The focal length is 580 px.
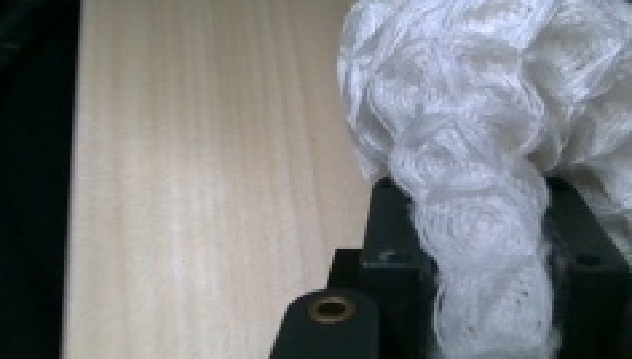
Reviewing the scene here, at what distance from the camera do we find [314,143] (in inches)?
6.25

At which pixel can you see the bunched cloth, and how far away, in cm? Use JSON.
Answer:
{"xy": [539, 81], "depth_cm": 7.9}

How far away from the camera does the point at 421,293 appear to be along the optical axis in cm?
7.5

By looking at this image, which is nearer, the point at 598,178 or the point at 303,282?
the point at 598,178

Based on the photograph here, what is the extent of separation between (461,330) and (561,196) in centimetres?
2.9

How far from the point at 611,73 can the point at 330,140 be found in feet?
0.301

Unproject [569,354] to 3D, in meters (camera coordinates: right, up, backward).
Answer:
(0.032, -0.022, -0.070)

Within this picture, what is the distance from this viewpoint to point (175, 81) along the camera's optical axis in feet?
0.559

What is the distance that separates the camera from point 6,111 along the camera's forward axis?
0.733 feet

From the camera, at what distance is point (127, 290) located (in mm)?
144

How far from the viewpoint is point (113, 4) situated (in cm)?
18.4

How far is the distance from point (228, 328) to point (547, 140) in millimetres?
88

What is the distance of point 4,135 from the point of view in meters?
0.221

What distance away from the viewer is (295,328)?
6.8 cm

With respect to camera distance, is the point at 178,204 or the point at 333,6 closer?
the point at 178,204

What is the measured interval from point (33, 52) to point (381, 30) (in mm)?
189

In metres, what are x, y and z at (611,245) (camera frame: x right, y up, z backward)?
(0.039, -0.009, -0.071)
